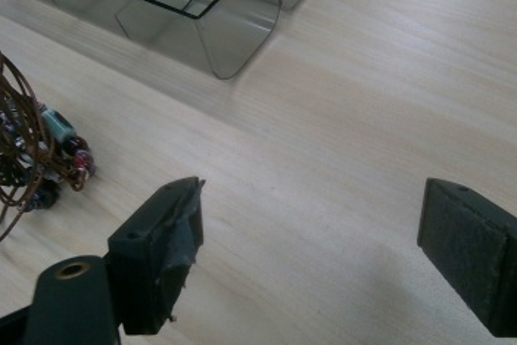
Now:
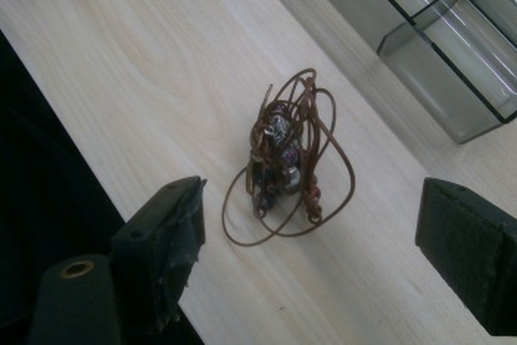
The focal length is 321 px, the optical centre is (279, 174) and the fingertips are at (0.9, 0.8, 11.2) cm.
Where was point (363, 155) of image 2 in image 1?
[144, 125]
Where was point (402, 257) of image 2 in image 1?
[208, 201]
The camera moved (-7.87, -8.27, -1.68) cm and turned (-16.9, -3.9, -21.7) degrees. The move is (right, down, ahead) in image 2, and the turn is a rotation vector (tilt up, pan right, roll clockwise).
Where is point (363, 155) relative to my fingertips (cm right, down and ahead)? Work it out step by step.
Match in image 1: (144, 125)
Lens distortion: small
With the camera's turn undone = (144, 125) rotated by (16.9, 3.9, 21.7) degrees = (203, -24)
Shift in y = -24 - 155 = -179 px
Pixels from centre = -24 - 174 = -198 px
Depth = (focal length × move down - pixels from centre × move ahead) / shift = (321 × (-8.27) - (-198) × (-1.68)) / (-179) = (-2654.67 - 332.64) / (-179) = -2987.31 / (-179) = 16.7 cm
Right of the camera = (x - centre x) × depth / focal length = (363 - 279) × 16.7 / 321 = 4.4 cm
Down from the camera = (y - centre y) × depth / focal length = (155 - 174) × 16.7 / 321 = -1.0 cm
From the fingertips = (right, down, depth) - fingertips = (4.4, -1.0, 16.7) - (0.9, 0.8, 11.2) = (3.5, -1.8, 5.5) cm
If I closed now, would that point be between the fingertips? no
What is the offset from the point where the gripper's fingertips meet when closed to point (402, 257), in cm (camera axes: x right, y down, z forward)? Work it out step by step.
Match in image 1: (208, 201)
Lens distortion: small
With the camera's turn undone = (208, 201) rotated by (16.9, 3.9, 21.7) degrees = (242, 83)
Shift in y = 83 - 257 = -174 px
Pixels from centre = 83 - 174 = -91 px
Depth = (focal length × move down - pixels from centre × move ahead) / shift = (321 × (-8.27) - (-91) × (-1.68)) / (-174) = (-2654.67 - 152.88) / (-174) = -2807.55 / (-174) = 16.1 cm
Right of the camera = (x - centre x) × depth / focal length = (402 - 279) × 16.1 / 321 = 6.2 cm
Down from the camera = (y - centre y) × depth / focal length = (257 - 174) × 16.1 / 321 = 4.2 cm
From the fingertips = (right, down, depth) - fingertips = (6.2, 4.2, 16.1) - (0.9, 0.8, 11.2) = (5.3, 3.4, 4.9) cm
If I closed now, would that point be between the fingertips? no
